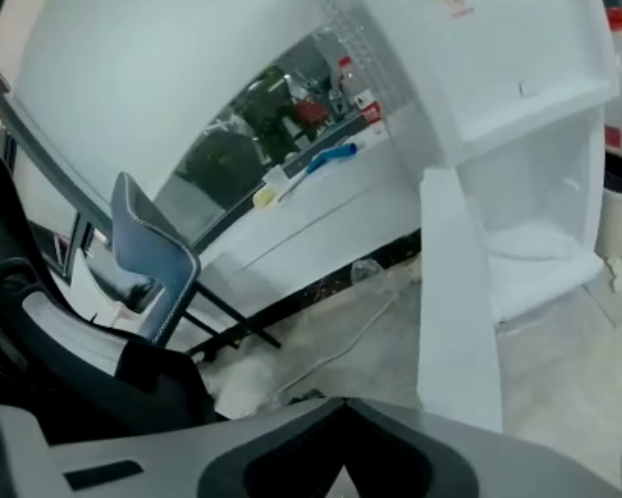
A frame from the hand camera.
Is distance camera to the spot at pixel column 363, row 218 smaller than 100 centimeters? yep
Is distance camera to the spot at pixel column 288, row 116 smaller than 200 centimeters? yep
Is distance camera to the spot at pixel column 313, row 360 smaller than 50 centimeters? nope
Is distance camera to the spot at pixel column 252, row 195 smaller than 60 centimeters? nope
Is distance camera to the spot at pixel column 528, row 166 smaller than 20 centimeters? nope
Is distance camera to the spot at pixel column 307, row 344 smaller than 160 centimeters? yep
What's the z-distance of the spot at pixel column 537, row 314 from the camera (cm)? 33.8 centimeters
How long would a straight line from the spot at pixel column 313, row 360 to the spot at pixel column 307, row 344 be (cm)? 7.4 centimeters
